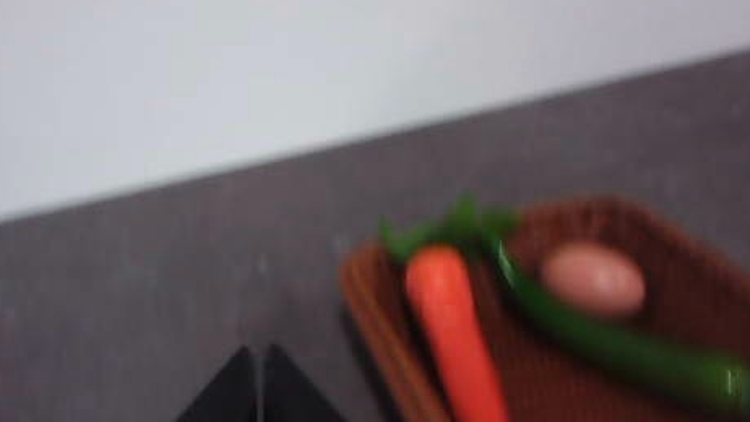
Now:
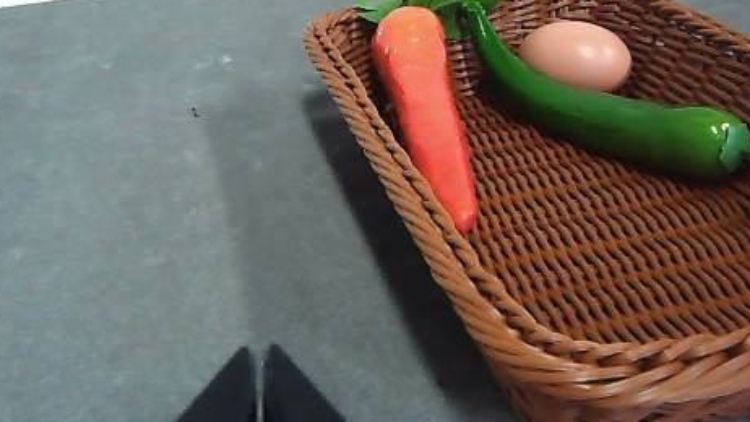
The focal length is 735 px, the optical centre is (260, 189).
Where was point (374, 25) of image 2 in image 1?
[402, 263]
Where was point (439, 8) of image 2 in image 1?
[461, 242]
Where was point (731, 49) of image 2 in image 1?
[736, 287]
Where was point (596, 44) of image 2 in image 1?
[610, 271]
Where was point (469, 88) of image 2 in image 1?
[496, 309]
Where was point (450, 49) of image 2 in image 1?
[474, 279]
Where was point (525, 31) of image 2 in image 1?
[541, 249]
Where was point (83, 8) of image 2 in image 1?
[125, 208]
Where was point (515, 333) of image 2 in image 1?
out of view
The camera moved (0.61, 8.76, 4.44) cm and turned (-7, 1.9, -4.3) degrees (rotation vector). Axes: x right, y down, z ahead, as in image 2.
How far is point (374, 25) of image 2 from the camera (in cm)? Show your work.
Same point in image 1: (402, 263)
Lens distortion: small
Corrected for the turn = (402, 263) rotated by (7, -1.9, 4.3) degrees = (374, 182)
Parallax in y = 182 - 25 = 157 px
Pixels from centre = 182 - 189 = -7 px
Depth = (focal length * move down - pixels from centre * move ahead) / parallax = (735 * 8.76 - (-7) * 4.44) / 157 = (6438.6 - (-31.08)) / 157 = 6469.68 / 157 = 41.2 cm
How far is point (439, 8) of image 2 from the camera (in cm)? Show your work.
Same point in image 1: (461, 242)
Lens distortion: small
Corrected for the turn = (461, 242) rotated by (7, -1.9, 4.3) degrees = (433, 166)
Parallax in y = 166 - 8 = 158 px
Pixels from centre = 166 - 189 = -23 px
Depth = (focal length * move down - pixels from centre * move ahead) / parallax = (735 * 8.76 - (-23) * 4.44) / 158 = (6438.6 - (-102.12)) / 158 = 6540.72 / 158 = 41.4 cm
